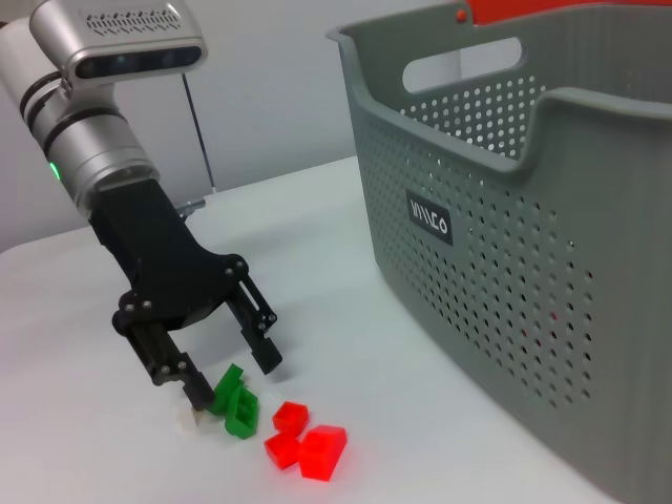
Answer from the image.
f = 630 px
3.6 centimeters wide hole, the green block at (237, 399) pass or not Yes
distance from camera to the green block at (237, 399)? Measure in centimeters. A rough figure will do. The camera is 39 centimeters from the green block at (237, 399).
